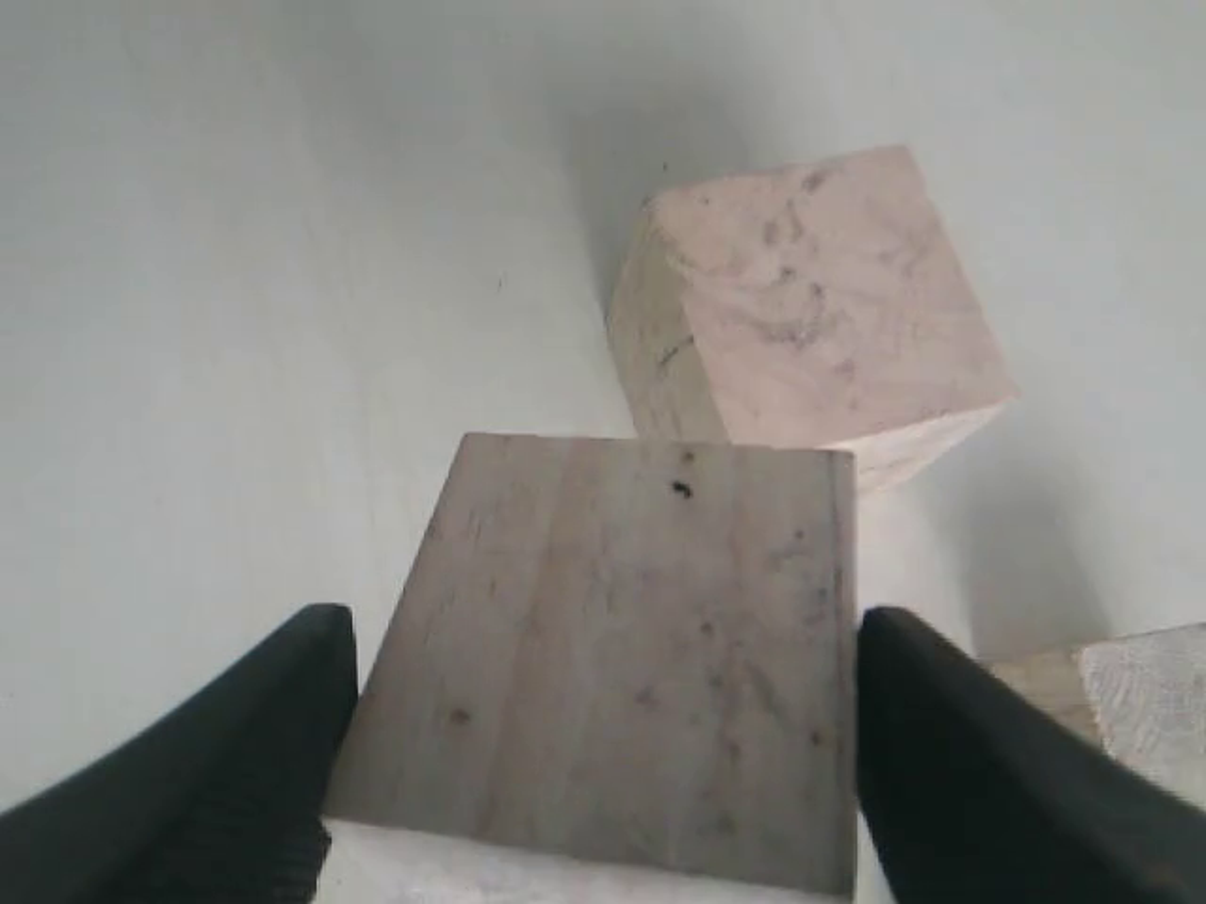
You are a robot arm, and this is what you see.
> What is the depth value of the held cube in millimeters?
about 119 mm
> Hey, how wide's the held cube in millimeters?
about 61 mm
